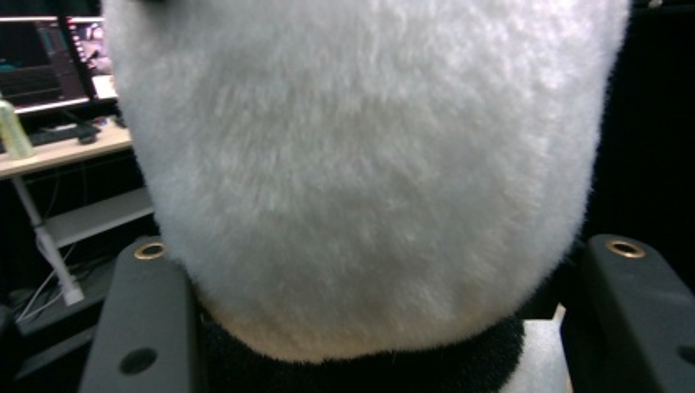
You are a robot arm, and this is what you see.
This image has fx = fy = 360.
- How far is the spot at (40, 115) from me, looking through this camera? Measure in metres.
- roughly 1.51 meters
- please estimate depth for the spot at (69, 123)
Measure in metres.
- roughly 1.55 meters
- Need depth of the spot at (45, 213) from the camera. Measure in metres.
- roughly 1.63 meters
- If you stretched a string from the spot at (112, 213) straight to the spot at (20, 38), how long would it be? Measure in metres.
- roughly 0.84 meters
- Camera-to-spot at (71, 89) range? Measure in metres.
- roughly 1.68 meters
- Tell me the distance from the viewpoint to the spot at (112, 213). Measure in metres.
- roughly 1.76 meters
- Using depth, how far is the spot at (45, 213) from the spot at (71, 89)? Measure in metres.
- roughly 0.60 meters
